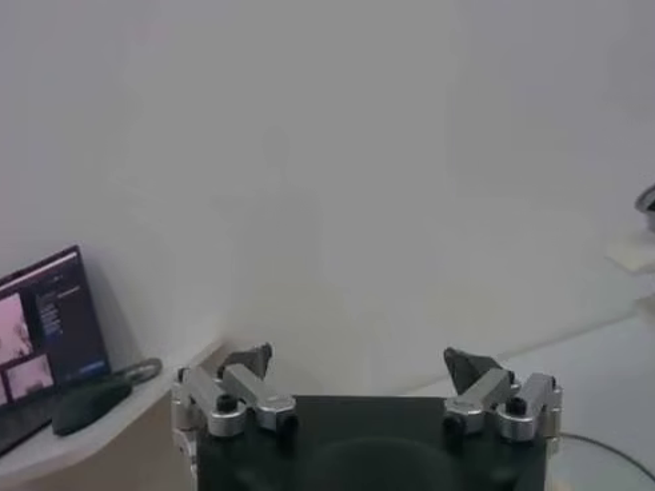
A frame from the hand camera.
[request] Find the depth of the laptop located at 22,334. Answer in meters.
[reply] The depth is 0.844m.
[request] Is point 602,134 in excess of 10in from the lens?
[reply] yes
